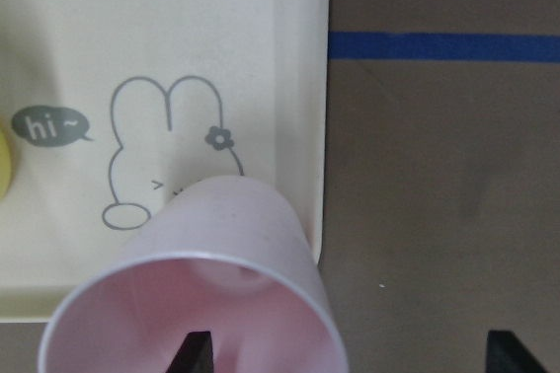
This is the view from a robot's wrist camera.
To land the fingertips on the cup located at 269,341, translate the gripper 3 cm to the left, 0 cm down and 1 cm forward.
